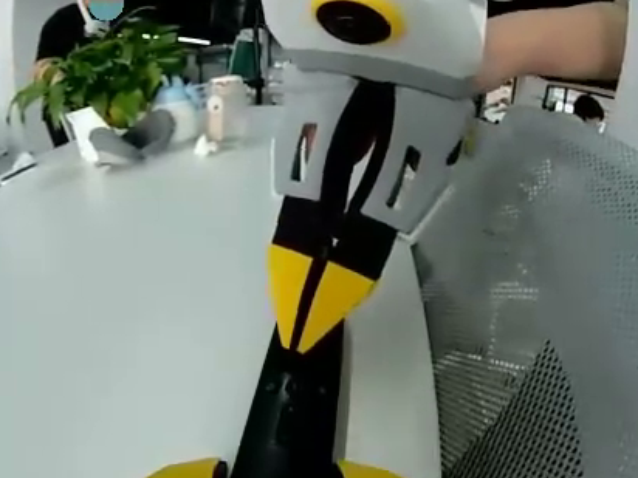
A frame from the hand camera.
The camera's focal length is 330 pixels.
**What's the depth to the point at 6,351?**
approx. 13.7 cm

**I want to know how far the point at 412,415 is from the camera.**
approx. 13.7 cm

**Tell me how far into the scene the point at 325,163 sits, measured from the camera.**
approx. 13.8 cm

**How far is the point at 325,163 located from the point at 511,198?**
approx. 13.7 cm

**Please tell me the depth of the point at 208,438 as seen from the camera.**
approx. 11.9 cm

